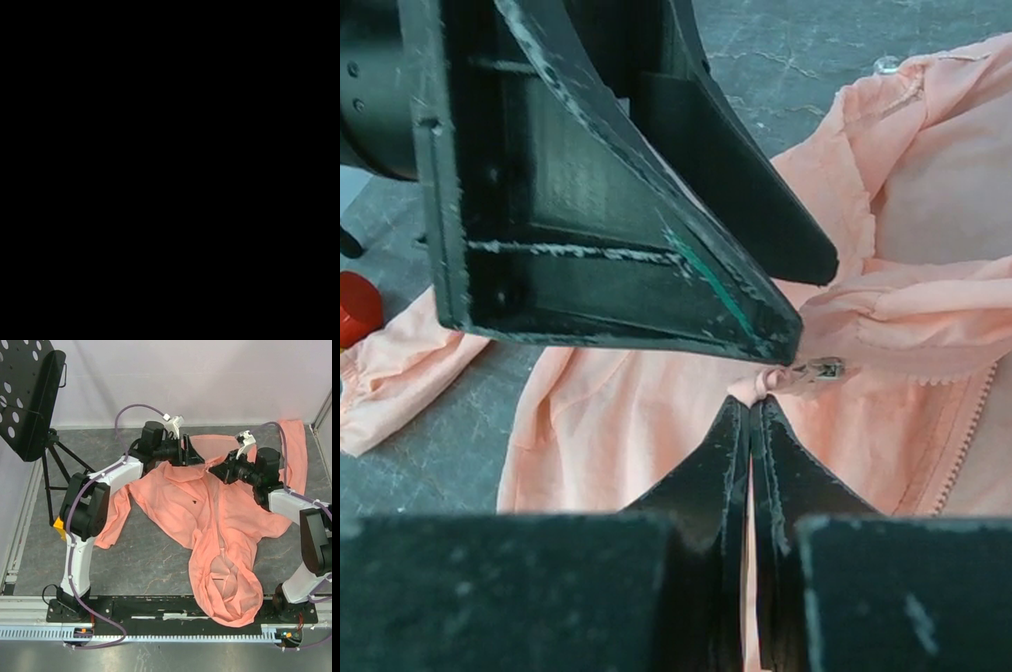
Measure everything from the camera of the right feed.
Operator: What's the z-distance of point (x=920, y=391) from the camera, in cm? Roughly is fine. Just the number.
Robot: 25
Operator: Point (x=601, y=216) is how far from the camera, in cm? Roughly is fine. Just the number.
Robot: 15
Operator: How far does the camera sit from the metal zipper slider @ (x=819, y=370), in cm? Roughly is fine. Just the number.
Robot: 17
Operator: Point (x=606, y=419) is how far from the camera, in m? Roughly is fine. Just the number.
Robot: 0.35
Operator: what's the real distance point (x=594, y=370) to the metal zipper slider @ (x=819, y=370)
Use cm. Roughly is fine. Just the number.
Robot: 23
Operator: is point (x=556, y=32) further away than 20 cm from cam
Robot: Nope
